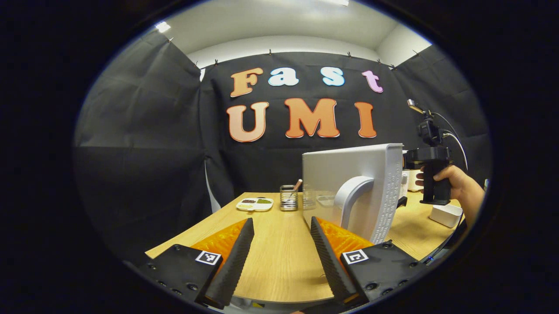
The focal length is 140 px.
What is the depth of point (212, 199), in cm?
98.4
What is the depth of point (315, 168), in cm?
35.0
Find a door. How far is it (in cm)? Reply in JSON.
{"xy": [353, 183], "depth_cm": 15.0}
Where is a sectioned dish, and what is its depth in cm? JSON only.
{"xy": [254, 203], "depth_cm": 60.8}
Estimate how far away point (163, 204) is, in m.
0.53
